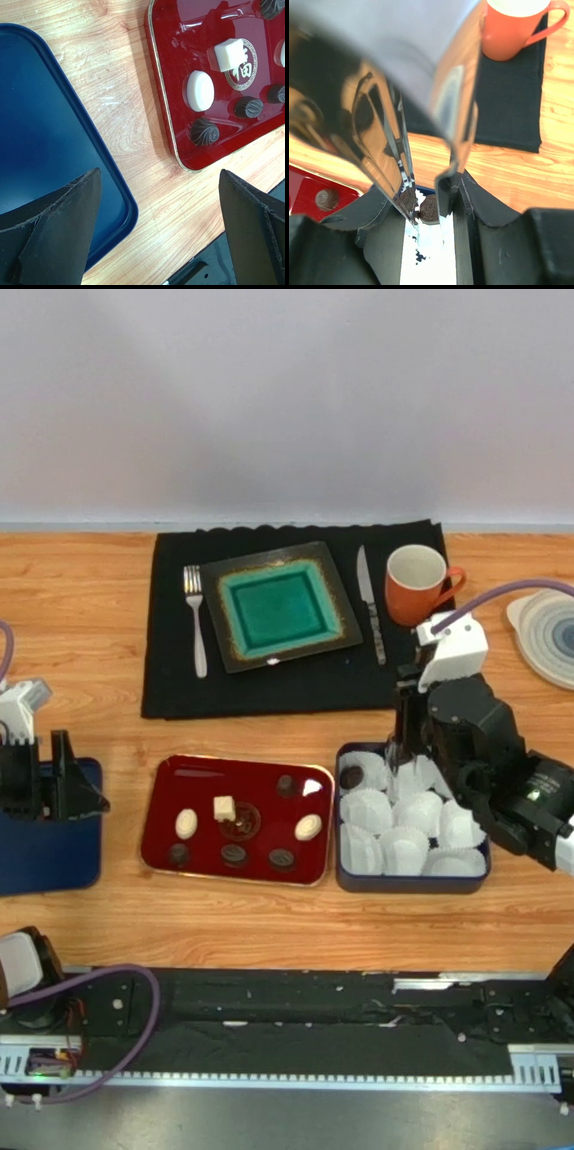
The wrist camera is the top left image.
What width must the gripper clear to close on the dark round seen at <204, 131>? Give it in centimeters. Around 2.8 cm, I'd say.
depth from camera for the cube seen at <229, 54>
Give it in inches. About 10.0 in.
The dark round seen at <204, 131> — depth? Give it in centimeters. Approximately 25.4 cm.
